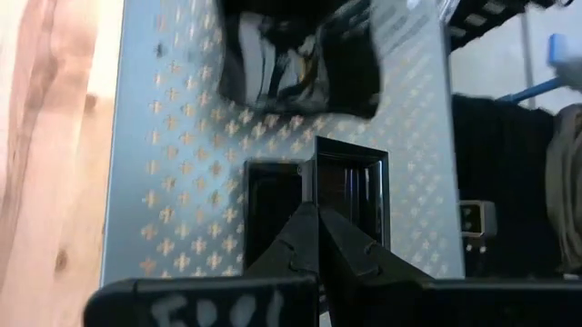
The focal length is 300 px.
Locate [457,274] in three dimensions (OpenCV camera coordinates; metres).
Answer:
(0.124, 0.082, 0.220)

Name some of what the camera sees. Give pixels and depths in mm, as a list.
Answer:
- small square plate (350, 190): 127 mm

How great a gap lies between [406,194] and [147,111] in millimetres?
176

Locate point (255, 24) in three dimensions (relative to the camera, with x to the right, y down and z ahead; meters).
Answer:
(-0.022, -0.084, 0.175)

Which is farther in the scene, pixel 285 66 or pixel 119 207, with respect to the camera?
pixel 285 66

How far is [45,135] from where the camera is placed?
0.261m

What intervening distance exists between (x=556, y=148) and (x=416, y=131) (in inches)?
29.38

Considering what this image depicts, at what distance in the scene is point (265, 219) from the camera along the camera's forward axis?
0.158m

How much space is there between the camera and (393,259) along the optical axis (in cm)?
6.6

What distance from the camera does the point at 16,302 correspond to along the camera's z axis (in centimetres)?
23.9

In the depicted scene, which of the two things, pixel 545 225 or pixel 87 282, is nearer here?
pixel 87 282

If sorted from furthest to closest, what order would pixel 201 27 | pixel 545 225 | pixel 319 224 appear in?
1. pixel 545 225
2. pixel 201 27
3. pixel 319 224

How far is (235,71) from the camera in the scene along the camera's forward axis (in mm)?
166

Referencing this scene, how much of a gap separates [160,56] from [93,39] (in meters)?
0.190

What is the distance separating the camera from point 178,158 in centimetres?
15.4

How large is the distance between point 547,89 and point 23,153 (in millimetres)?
1176

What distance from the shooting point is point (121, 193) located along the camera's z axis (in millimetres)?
142

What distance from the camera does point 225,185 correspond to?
16.1cm
